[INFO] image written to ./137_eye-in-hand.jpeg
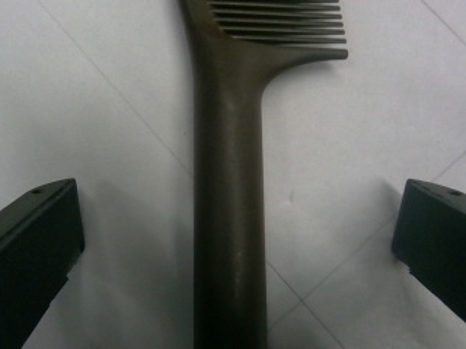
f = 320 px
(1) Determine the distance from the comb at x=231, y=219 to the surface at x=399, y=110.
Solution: Estimated: 6.5 cm.
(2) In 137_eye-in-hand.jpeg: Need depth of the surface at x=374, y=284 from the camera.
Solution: 9.8 cm or so.
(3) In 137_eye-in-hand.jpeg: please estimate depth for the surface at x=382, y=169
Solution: Its depth is about 10.1 cm.
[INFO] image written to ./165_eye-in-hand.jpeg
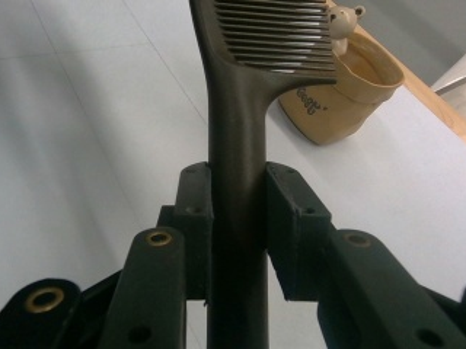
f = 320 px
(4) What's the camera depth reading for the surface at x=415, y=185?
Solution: 32.4 cm from the camera.
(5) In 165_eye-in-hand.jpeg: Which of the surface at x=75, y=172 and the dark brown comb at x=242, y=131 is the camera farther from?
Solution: The surface at x=75, y=172 is further away.
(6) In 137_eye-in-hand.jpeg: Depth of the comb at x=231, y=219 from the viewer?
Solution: Estimated at 8.2 cm.
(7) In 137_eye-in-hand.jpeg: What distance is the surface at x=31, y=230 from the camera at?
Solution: The surface at x=31, y=230 sits about 6.1 cm away.
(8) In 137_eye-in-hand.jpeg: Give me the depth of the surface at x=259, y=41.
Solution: It's about 9.1 cm away.
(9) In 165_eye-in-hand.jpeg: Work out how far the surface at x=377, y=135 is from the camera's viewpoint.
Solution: Roughly 35.1 cm from the viewpoint.
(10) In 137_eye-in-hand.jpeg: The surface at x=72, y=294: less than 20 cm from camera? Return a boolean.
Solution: true
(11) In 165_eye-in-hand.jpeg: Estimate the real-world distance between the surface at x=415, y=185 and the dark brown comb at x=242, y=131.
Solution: Around 29.6 cm.
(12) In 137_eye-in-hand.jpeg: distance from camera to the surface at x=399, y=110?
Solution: That's 10.3 cm.
